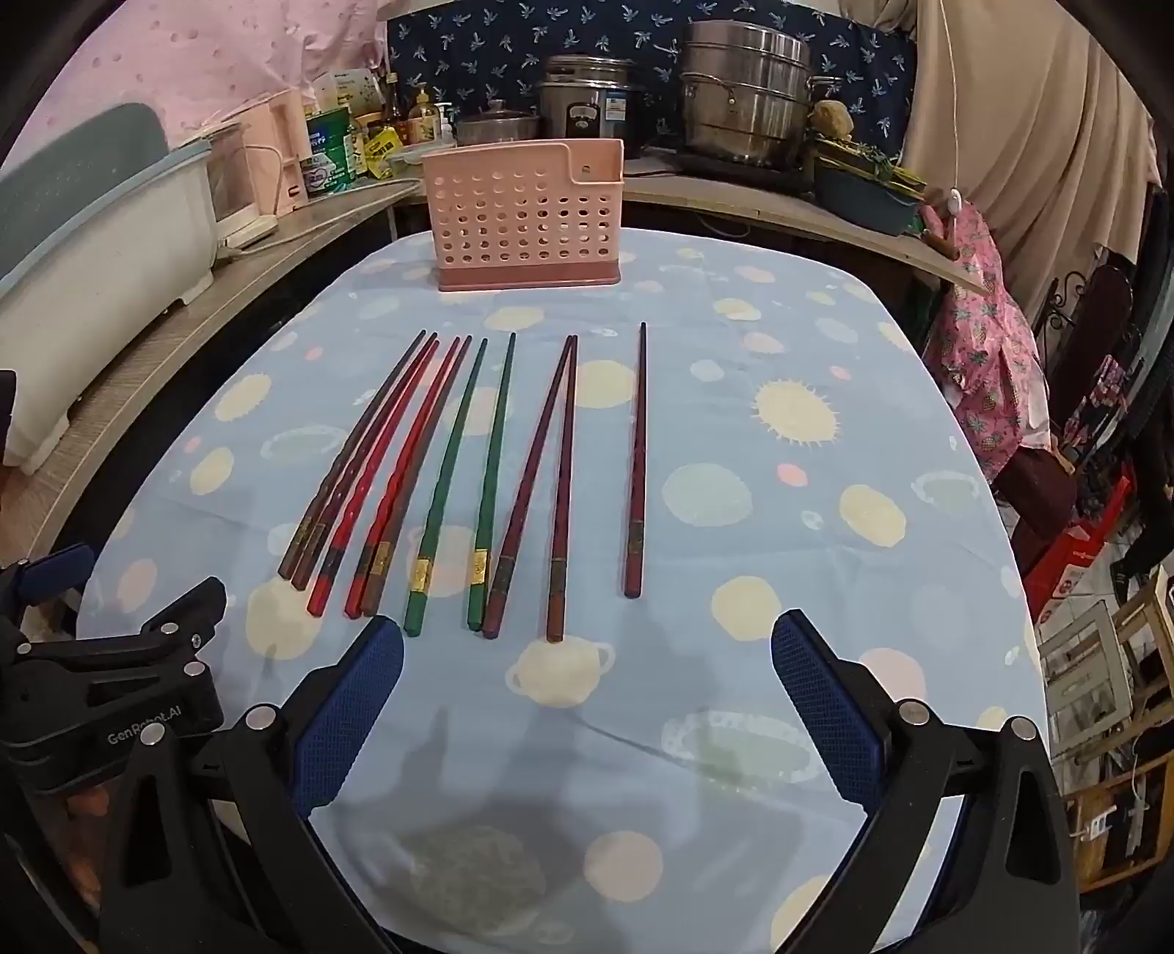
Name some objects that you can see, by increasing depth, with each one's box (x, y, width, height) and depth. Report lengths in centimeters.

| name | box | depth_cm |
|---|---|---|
| red chopstick | [345, 338, 116, 281] | 19.5 |
| green chopstick | [404, 338, 84, 298] | 19.9 |
| brown chopstick | [360, 336, 112, 280] | 20.3 |
| green chopstick | [467, 333, 50, 299] | 20.4 |
| red chopstick | [481, 336, 91, 303] | 20.4 |
| brown chopstick | [278, 330, 148, 250] | 20.9 |
| red chopstick | [291, 374, 117, 217] | 21.0 |
| red chopstick | [546, 335, 31, 308] | 21.3 |
| red chopstick | [307, 338, 131, 279] | 21.5 |
| red chopstick | [624, 322, 23, 277] | 21.8 |
| pink plastic basket | [423, 139, 200, 152] | 36.6 |

